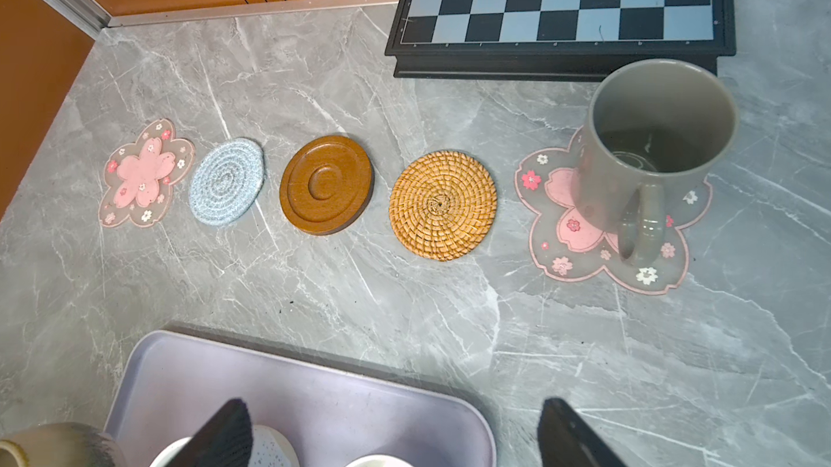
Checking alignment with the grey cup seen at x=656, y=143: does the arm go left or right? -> Right.
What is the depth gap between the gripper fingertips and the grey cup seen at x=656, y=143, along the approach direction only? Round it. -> 23 cm.
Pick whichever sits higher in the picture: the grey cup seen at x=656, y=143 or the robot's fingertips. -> The grey cup seen at x=656, y=143.
